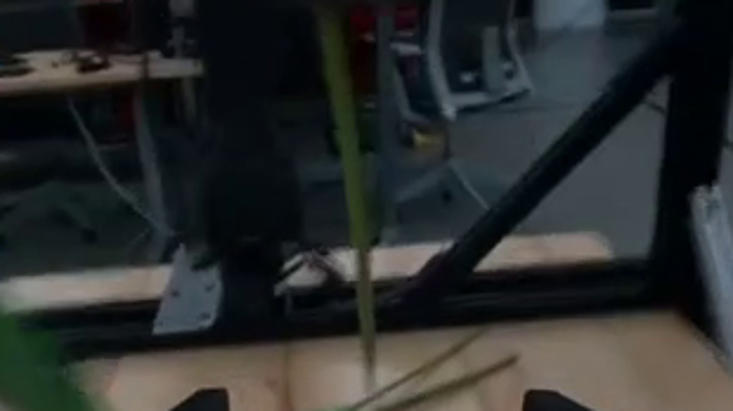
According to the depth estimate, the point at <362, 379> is 22.9 inches from the camera.
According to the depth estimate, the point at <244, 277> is 25.2 inches from the camera.
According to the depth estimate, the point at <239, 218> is 23.5 inches from the camera.
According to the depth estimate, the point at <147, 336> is 24.8 inches from the camera.
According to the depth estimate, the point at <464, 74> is 125.3 inches from the camera.
